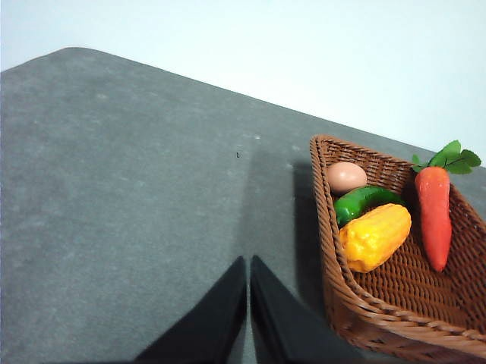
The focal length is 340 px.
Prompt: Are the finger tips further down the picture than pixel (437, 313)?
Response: no

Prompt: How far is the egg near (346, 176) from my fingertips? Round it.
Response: approximately 0.32 metres

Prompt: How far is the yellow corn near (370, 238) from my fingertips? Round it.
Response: approximately 0.20 metres

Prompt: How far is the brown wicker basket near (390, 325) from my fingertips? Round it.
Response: approximately 0.14 metres

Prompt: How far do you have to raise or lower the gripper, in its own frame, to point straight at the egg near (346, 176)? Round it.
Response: 0.07 metres down

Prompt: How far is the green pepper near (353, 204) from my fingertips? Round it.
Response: approximately 0.27 metres

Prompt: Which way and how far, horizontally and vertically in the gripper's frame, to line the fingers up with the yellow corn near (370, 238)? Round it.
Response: 0.10 metres right, 0.08 metres down

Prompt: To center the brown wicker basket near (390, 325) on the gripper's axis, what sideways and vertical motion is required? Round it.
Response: 0.09 metres right, 0.08 metres down

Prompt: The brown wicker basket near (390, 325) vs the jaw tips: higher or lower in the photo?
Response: lower

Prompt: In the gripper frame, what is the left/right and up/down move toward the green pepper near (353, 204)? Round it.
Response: 0.11 metres right, 0.08 metres down

